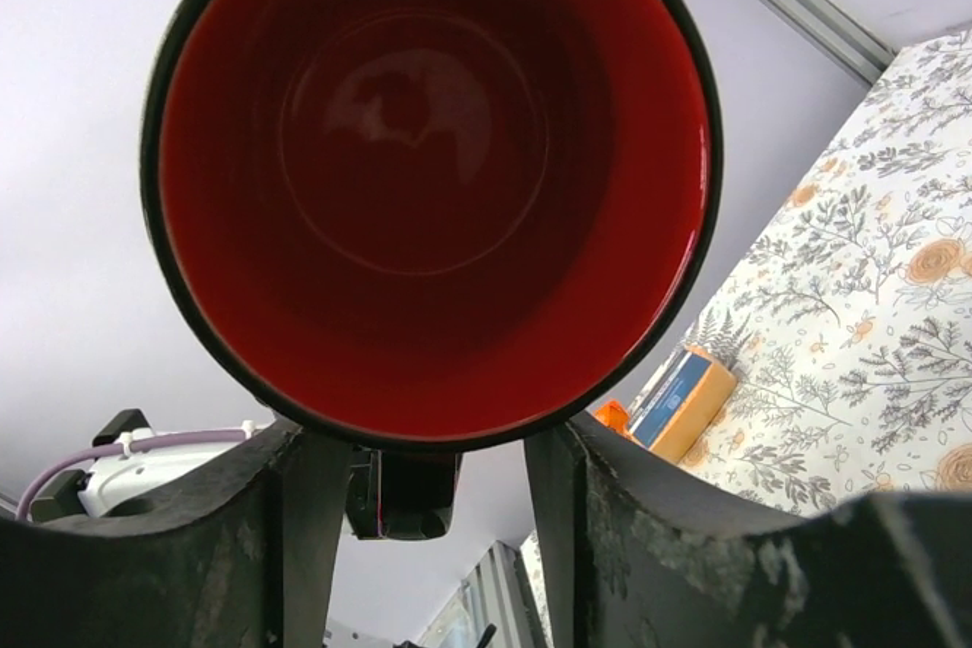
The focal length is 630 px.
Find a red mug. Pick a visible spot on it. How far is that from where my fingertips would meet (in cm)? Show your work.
Where the fingertips would meet: at (437, 390), depth ≈ 14.9 cm
Red mug: at (432, 136), depth ≈ 14.7 cm
Ahead = object depth − fingertip depth = 14.7 − 14.9 = -0.2 cm
Right of the fingertips ≈ -0.1 cm
Down from the fingertips ≈ -5.9 cm
Straight-line distance = √(ahead² + right² + down²) = √((-0.2)² + (-0.1)² + (-5.9)²) = 5.9 cm
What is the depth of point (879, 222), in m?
0.540
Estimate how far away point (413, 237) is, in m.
0.153
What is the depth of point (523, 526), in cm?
82.9
